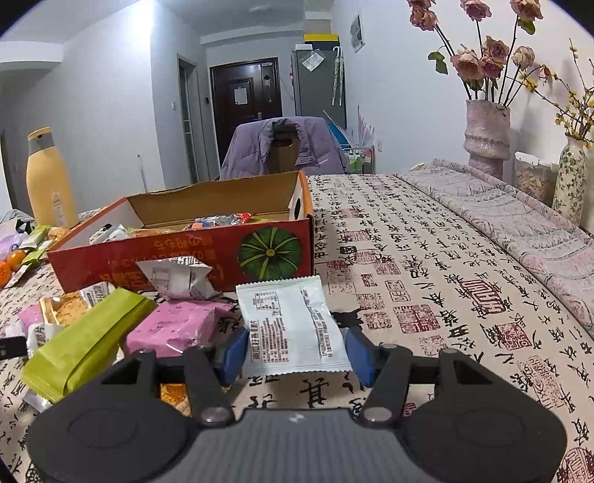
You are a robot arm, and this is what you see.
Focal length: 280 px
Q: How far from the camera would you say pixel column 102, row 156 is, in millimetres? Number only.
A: 2311
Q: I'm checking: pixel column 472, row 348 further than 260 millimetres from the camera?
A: No
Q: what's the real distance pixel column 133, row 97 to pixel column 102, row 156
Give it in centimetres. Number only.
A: 74.5
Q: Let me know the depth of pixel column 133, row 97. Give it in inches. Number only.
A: 81.2
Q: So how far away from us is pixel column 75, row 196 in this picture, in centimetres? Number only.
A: 247.0
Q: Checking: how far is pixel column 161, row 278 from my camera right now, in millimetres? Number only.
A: 210
